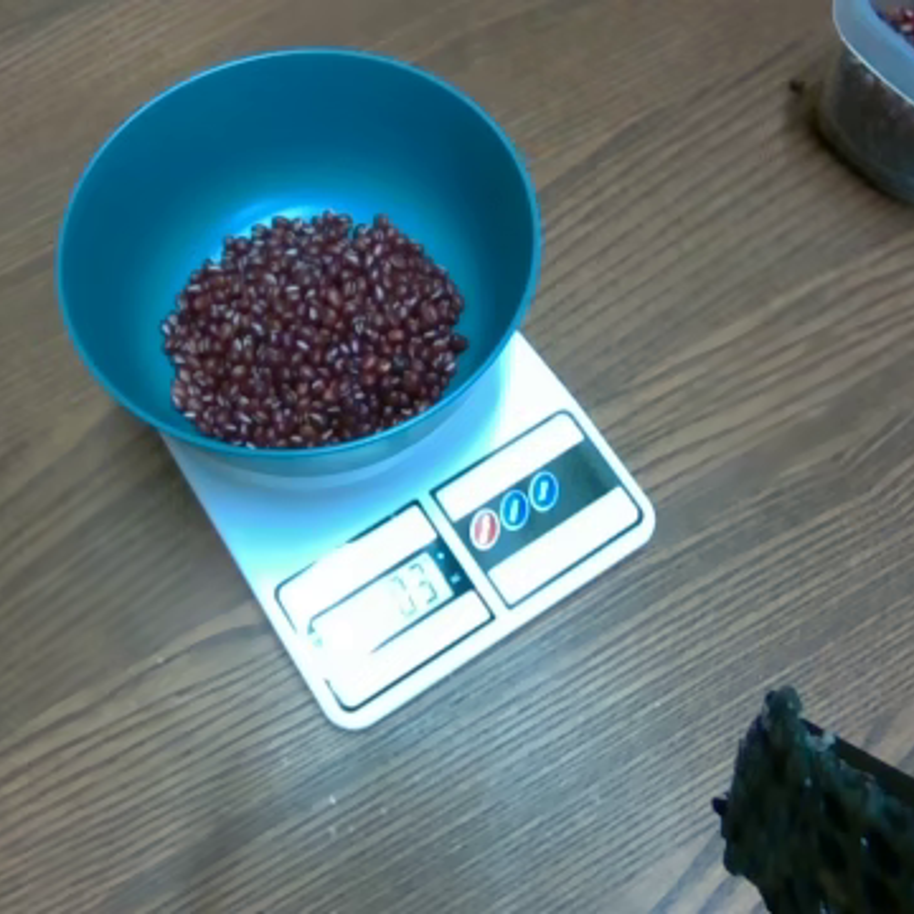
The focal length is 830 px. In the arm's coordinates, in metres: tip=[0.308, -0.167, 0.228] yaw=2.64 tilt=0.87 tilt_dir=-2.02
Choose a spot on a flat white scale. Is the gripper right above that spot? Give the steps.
Flat white scale: pixel (379, 666)
Where the gripper would land: (389, 800)
Error right in the image: about -0.003 m
Error up in the image: about 0.047 m
Image right, in the arm's axes = (cos(yaw), sin(yaw)) = (cos(2.64), sin(2.64)) = (-0.877, 0.481)
Image up, in the arm's axes = (-sin(yaw), cos(yaw)) = (-0.481, -0.877)
Move = error right * image right + error up * image up = -0.003 * (-0.877, 0.481) + 0.047 * (-0.481, -0.877) = (-0.020, -0.043) m
Target = tip + move = (0.308, -0.167) + (-0.020, -0.043) = (0.288, -0.210) m
Distance to move = sqrt((-0.020)^2 + (-0.043)^2) = 0.047 m
Lined up (within 0.02 m)? 0.047 >= 0.02, so no
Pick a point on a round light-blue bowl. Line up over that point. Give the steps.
Round light-blue bowl: pixel (125, 229)
Where the gripper would land: (389, 800)
Error right in the image: about -0.100 m
Error up in the image: about 0.203 m
Image right, in the arm's axes = (cos(yaw), sin(yaw)) = (cos(2.64), sin(2.64)) = (-0.877, 0.481)
Image up, in the arm's axes = (-sin(yaw), cos(yaw)) = (-0.481, -0.877)
Move = error right * image right + error up * image up = -0.100 * (-0.877, 0.481) + 0.203 * (-0.481, -0.877) = (-0.010, -0.226) m
Target = tip + move = (0.308, -0.167) + (-0.010, -0.226) = (0.298, -0.393) m
Distance to move = sqrt((-0.010)^2 + (-0.226)^2) = 0.226 m
Lined up before the move (within 0.02 m)? 0.226 >= 0.02, so no
